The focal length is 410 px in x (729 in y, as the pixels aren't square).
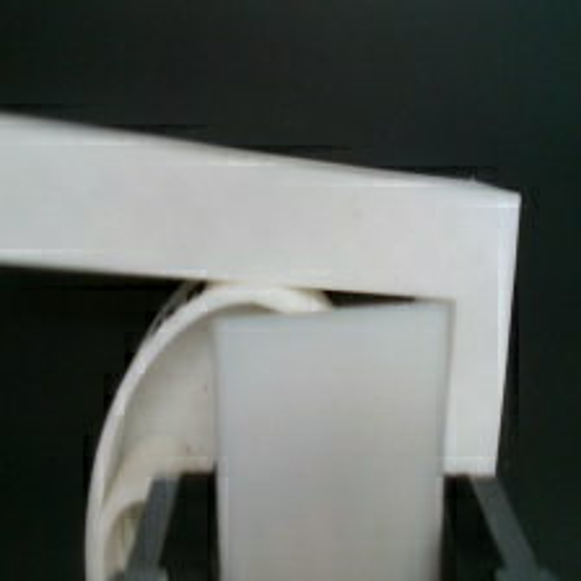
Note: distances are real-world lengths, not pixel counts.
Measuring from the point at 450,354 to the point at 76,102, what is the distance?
13.0cm

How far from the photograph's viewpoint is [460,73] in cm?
15.4

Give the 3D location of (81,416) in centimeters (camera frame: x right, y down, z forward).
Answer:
(-7.6, 2.6, 14.8)

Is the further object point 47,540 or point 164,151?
point 47,540

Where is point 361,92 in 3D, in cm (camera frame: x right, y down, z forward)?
(2.4, -4.0, 14.9)

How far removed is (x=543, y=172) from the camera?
16.4 centimetres

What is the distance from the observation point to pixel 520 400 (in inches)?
6.89

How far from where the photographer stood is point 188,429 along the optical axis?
14.5 centimetres

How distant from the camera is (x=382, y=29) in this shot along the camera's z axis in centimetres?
14.7

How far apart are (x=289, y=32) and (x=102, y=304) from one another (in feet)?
0.277

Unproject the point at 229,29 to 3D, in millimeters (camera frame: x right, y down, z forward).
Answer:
(-22, -49, 140)

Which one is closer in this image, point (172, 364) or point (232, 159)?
point (232, 159)

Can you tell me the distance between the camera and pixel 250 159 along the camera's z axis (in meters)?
0.117

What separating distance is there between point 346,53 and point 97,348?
106 mm

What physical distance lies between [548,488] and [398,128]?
11.6cm

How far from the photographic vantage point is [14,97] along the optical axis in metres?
0.132

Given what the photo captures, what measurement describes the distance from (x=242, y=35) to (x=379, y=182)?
0.056 metres

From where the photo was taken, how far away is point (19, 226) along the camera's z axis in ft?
0.358

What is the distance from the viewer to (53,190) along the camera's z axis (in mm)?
109

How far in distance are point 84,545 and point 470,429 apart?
0.141m
